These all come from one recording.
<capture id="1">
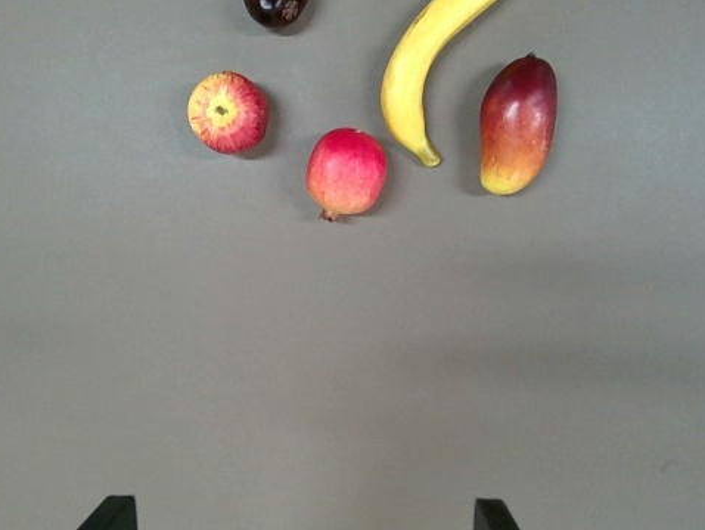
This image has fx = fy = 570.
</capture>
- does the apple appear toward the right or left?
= left
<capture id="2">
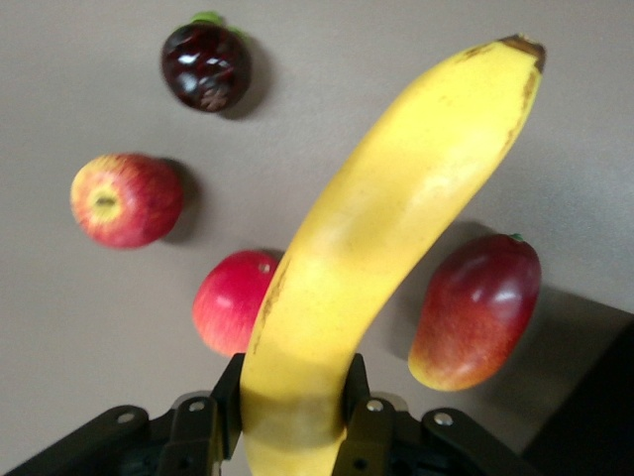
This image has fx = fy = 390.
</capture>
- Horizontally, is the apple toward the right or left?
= left
